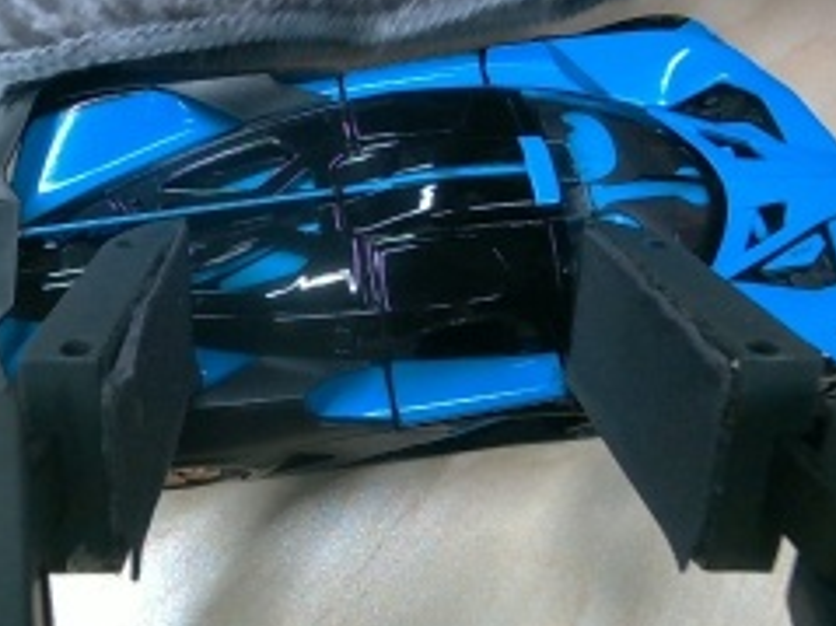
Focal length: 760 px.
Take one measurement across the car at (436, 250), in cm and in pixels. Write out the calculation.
Real span ≈ 5.5 cm
Edges: (416, 61), (457, 446)
Apparent span = √((457 - 416)² + (446 - 61)²) = 387 px
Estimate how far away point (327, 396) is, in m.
0.093
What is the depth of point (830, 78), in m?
0.155
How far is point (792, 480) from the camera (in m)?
0.065
